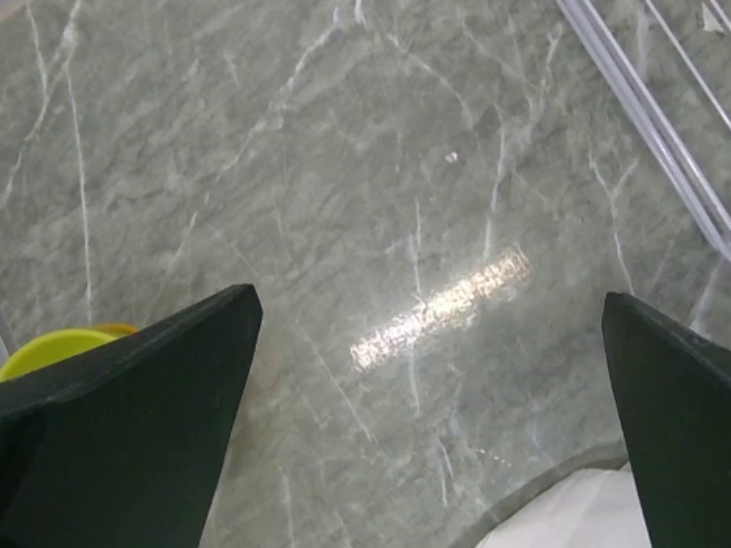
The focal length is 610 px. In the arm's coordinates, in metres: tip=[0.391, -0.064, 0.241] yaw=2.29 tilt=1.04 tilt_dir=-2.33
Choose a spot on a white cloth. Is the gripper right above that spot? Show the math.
White cloth: pixel (577, 539)
Going straight down, the gripper lands at: (506, 317)
Gap right in the picture ≈ 0.039 m
Gap up in the picture ≈ -0.115 m
Picture right, in the arm's axes = (cos(yaw), sin(yaw)) = (cos(2.29), sin(2.29)) = (-0.659, 0.752)
Picture up, in the arm's axes = (-sin(yaw), cos(yaw)) = (-0.752, -0.659)
Move = gap right × picture right + gap up × picture up = 0.039 × (-0.659, 0.752) + (-0.115) × (-0.752, -0.659) = (0.061, 0.105) m
Goal = tip + move = (0.391, -0.064) + (0.061, 0.105) = (0.452, 0.041) m
Length of the move = √(0.061² + 0.105²) = 0.121 m
Lined up (within 0.02 m)? 0.121 ≥ 0.02, so no
